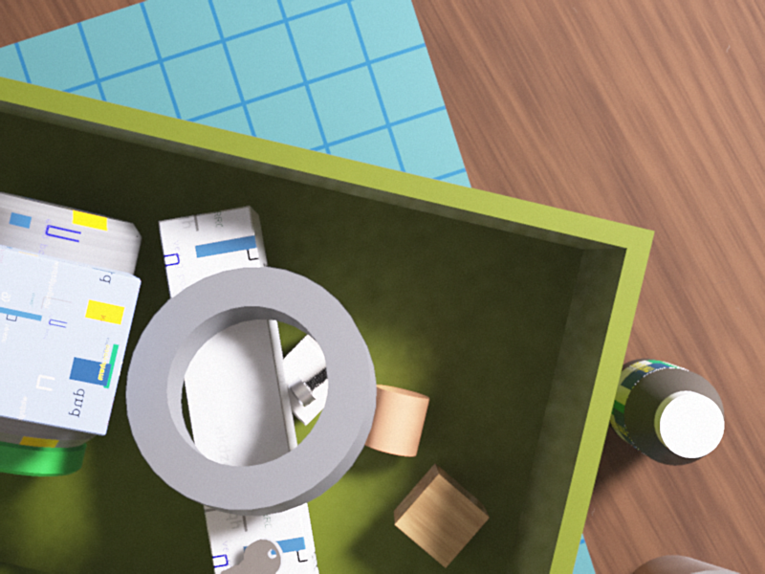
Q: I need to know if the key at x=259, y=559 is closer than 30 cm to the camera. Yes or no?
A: No
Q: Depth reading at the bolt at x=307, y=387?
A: 65.7 cm
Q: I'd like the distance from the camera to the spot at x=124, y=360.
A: 70.1 cm
